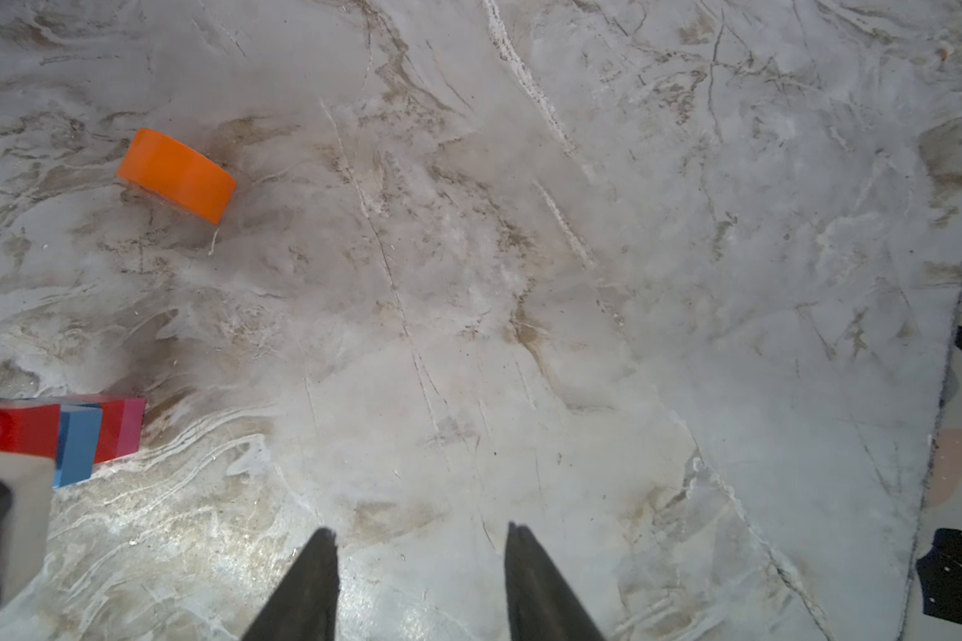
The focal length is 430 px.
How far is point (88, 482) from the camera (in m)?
0.27
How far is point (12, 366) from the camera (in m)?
0.27
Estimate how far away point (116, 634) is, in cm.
25.4
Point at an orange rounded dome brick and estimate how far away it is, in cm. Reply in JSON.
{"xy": [162, 163], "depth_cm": 25.4}
